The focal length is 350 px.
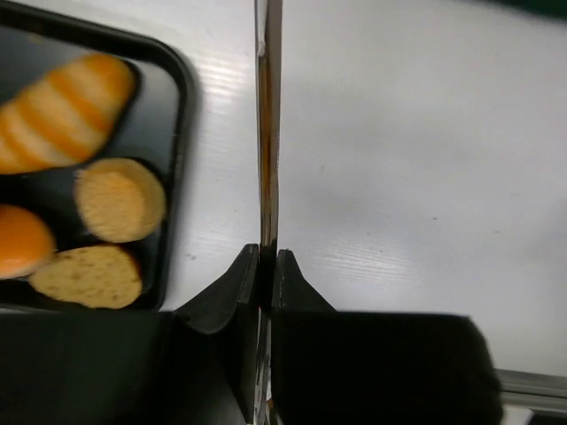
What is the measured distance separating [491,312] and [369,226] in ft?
0.574

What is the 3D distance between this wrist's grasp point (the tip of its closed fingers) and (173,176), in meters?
0.156

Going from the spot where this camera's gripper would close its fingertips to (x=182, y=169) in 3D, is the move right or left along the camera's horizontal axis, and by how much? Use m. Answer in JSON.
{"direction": "left", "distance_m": 0.072}

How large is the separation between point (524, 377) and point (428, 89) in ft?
1.141

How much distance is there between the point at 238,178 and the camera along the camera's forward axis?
0.300 meters

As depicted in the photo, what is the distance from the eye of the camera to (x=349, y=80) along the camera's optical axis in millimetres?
282

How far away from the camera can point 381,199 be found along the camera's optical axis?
31.7 cm

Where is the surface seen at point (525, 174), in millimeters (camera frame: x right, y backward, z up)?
(226, -321, 38)

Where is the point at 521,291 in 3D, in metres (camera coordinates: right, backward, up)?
(0.250, -0.362, -0.080)

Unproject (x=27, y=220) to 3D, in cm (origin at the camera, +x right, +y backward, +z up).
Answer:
(-19.5, -26.2, -0.4)

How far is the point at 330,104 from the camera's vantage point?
28.7cm

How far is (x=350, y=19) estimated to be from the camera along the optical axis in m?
0.268

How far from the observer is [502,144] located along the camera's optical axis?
310mm

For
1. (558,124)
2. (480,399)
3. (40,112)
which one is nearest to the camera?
(480,399)

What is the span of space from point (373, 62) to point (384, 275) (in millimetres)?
195

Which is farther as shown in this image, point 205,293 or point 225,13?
point 225,13

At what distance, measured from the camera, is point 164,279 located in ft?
0.973

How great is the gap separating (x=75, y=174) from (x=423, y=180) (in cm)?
30.0

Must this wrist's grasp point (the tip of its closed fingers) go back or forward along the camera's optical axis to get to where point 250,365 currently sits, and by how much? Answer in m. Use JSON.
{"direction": "back", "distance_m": 0.045}

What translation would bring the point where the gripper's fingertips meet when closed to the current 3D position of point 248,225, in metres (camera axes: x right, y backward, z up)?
(-0.025, -0.164, 0.008)

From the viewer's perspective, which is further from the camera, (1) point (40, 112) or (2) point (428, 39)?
(2) point (428, 39)

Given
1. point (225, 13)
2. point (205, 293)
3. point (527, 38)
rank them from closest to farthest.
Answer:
1. point (205, 293)
2. point (225, 13)
3. point (527, 38)

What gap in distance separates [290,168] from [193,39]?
0.125m

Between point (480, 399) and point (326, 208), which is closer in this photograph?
point (480, 399)

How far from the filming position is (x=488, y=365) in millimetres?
31

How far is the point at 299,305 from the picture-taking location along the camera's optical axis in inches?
3.30

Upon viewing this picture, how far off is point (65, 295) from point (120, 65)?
199mm
